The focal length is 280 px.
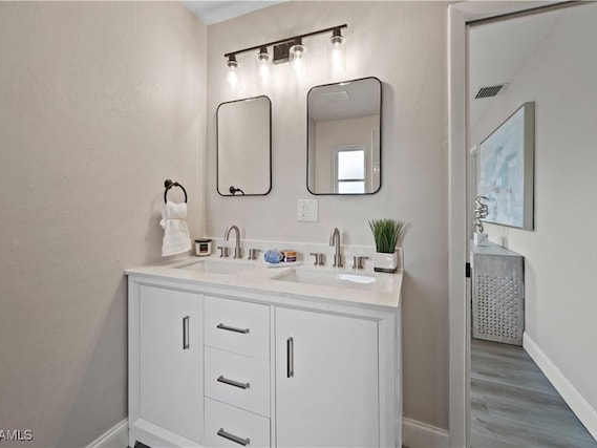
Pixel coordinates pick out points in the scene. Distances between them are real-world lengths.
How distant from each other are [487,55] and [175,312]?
6.26 ft

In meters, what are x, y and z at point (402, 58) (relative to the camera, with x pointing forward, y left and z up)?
(1.47, -0.54, 0.87)

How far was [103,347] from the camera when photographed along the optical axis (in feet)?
4.42

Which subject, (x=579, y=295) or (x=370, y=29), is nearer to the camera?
(x=579, y=295)

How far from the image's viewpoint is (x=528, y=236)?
1.25 meters

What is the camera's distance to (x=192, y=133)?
1860 millimetres

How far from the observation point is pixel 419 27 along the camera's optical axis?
1.44m

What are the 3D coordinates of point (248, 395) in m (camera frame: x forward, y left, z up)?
(1.16, 0.21, -0.71)

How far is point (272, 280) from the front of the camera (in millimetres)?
1253

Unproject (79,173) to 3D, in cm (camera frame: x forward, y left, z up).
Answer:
(124, 98, 22)

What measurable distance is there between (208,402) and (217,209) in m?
1.15

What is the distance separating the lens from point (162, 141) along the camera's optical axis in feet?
5.38

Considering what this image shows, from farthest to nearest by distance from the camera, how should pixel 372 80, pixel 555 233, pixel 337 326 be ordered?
pixel 372 80, pixel 555 233, pixel 337 326

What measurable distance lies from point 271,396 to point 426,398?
2.72 feet

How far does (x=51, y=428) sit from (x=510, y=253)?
2.13 meters

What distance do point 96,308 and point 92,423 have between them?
527mm

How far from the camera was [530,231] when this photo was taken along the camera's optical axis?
49.0 inches

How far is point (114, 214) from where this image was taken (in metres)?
1.39

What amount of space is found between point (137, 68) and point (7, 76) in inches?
23.7

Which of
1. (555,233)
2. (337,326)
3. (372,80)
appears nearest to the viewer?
(337,326)

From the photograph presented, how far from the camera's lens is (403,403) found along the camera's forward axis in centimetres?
146

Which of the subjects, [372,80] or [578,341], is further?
[372,80]
